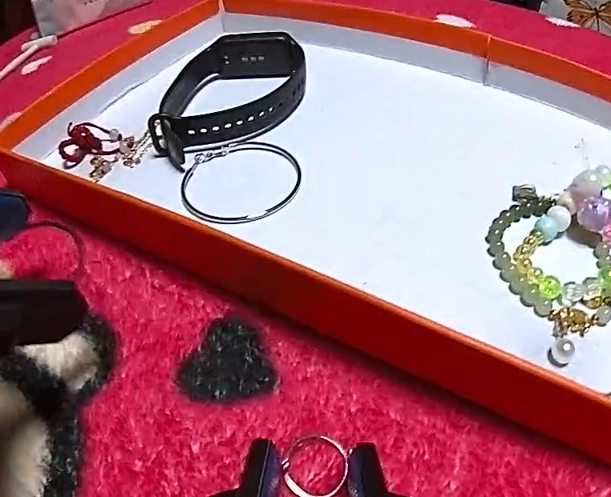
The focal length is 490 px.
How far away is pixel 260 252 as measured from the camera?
0.13 metres

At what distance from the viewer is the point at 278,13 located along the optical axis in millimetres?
294

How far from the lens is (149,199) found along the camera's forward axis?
0.654 ft

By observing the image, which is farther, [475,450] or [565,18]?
[565,18]

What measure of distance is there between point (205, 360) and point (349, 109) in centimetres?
14.7

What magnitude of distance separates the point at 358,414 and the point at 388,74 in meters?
0.20

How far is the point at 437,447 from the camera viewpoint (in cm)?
12.2

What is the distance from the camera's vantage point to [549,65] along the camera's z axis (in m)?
0.22

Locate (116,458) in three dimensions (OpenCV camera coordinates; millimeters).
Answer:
(-54, 57, 121)

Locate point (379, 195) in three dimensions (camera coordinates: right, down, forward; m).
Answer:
(0.029, -0.021, 0.189)

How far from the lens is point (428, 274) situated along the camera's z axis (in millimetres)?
161

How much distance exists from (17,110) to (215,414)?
28.7cm

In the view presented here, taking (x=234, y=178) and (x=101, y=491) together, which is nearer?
(x=101, y=491)

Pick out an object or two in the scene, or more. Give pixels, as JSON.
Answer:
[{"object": "small ring", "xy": [314, 470]}]

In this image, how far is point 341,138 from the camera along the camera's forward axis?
8.59 inches

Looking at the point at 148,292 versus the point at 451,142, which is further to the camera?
the point at 451,142

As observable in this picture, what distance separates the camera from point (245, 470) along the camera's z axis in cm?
10.0

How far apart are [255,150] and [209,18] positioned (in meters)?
0.15
